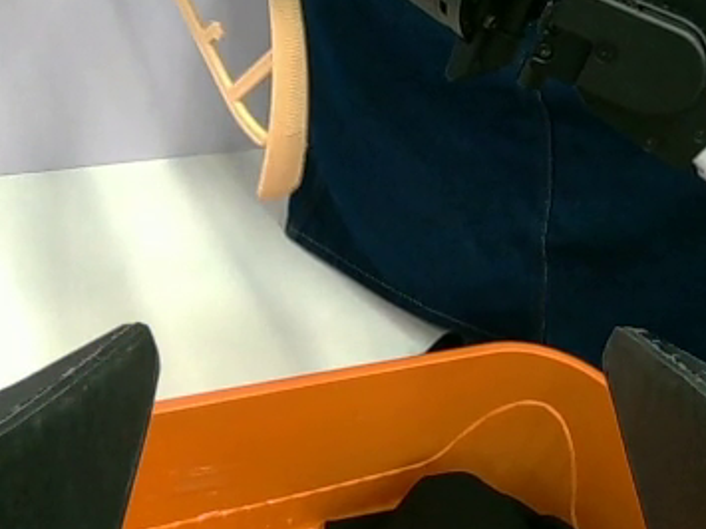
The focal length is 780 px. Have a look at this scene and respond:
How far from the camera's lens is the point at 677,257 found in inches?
20.09

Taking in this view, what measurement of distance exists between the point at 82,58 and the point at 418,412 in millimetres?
447

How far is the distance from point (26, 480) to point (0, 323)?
1.867 feet

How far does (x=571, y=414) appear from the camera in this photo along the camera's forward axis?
1.629 ft

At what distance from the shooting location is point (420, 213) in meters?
0.635

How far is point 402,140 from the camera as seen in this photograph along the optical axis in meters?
0.611

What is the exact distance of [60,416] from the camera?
4.28 inches

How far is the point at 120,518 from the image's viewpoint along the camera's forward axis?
134 millimetres

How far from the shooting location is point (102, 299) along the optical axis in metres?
0.658

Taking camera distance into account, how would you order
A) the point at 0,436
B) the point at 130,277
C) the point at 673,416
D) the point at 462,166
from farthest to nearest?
the point at 130,277 → the point at 462,166 → the point at 673,416 → the point at 0,436

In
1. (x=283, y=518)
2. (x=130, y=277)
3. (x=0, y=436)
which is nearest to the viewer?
(x=0, y=436)

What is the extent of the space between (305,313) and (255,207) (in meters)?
0.147

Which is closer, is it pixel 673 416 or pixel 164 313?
pixel 673 416

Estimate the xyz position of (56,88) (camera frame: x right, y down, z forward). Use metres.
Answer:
(-0.265, -0.158, 0.706)

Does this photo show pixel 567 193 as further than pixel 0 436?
Yes

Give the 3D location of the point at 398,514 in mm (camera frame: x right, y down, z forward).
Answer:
(29, 154, 480)

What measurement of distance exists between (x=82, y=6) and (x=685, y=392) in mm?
663

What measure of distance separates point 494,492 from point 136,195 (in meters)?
0.459

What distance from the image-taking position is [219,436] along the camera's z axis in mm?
426

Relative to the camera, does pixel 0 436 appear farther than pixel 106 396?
No

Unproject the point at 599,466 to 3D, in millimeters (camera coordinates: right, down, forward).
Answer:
(157, 128, 486)

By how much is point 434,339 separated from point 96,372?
596 millimetres

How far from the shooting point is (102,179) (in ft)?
2.520
